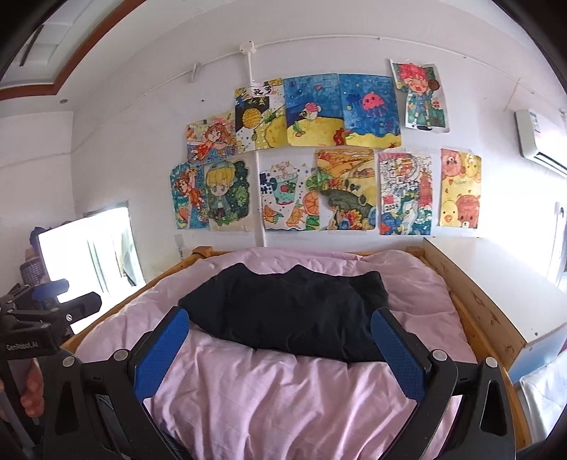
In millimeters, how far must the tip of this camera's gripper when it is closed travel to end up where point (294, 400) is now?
257

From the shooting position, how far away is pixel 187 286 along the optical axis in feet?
2.00

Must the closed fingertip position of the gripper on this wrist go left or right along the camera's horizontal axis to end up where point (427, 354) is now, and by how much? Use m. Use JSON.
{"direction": "right", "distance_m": 0.060}

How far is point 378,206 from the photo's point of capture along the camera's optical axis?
872 mm

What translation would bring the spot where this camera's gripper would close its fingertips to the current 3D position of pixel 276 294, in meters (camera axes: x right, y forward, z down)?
(-0.006, 0.318, 0.073)

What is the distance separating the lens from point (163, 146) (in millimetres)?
1033

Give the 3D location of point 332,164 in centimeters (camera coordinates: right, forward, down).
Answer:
(23.2, 86.9, -34.1)

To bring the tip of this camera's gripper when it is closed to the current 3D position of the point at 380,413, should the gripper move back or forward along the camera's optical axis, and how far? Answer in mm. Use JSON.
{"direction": "forward", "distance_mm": 94}

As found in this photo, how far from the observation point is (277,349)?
1.298 feet

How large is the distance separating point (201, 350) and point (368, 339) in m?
0.34

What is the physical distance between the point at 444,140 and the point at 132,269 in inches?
84.45

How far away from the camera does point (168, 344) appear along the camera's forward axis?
8.4 cm

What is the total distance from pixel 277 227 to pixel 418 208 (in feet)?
2.20

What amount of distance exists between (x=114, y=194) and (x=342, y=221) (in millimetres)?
1579

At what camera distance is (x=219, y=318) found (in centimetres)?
42.6

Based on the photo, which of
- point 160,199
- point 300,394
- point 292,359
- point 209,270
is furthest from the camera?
point 160,199

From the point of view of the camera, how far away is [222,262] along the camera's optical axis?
2.788ft

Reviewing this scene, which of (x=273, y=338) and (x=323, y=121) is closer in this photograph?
(x=273, y=338)

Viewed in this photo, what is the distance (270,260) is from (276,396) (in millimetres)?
612

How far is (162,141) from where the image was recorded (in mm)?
1026

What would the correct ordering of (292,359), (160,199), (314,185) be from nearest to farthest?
1. (292,359)
2. (314,185)
3. (160,199)

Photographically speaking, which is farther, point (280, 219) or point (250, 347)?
point (280, 219)

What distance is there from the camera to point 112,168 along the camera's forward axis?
1.19 meters

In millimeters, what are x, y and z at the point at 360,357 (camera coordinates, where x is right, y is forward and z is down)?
(151, 340, 212)

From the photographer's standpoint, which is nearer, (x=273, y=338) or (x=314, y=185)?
(x=273, y=338)

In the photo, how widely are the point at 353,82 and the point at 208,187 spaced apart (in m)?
0.87

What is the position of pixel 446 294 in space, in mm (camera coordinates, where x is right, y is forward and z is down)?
(494, 481, 151)
